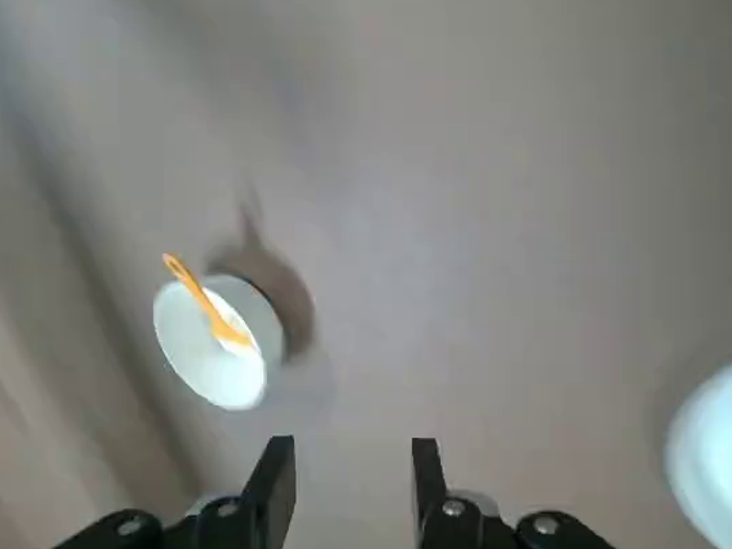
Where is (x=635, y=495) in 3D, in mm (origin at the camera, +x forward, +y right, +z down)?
(353, 186, 153)

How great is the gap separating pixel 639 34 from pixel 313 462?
0.44 metres

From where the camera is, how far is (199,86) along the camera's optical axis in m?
0.39

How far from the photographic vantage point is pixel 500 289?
340 millimetres

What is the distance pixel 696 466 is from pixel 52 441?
83.1 cm

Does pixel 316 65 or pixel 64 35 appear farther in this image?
pixel 64 35

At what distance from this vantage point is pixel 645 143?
0.875 ft

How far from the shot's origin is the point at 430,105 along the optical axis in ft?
1.03

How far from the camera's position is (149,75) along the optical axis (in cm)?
41.2

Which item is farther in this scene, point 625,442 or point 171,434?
point 171,434

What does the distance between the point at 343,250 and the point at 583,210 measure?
17.0 cm

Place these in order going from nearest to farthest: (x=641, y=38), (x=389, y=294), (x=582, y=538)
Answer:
1. (x=582, y=538)
2. (x=641, y=38)
3. (x=389, y=294)

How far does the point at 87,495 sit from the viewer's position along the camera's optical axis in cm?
80.9

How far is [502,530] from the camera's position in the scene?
10.7cm

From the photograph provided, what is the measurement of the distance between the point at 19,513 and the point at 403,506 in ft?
2.92

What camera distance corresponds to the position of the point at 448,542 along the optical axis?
94 mm

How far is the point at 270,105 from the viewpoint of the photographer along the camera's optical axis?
1.210ft

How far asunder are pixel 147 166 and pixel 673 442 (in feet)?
1.48

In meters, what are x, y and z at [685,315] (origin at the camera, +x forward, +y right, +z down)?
(0.291, 0.181, 0.023)

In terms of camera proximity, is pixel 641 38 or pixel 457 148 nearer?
pixel 641 38

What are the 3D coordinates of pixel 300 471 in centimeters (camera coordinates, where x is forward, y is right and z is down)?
(52.5, -6.6, 19.7)

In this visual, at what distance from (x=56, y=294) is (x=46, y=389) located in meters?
0.19

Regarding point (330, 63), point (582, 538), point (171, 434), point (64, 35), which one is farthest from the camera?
point (171, 434)
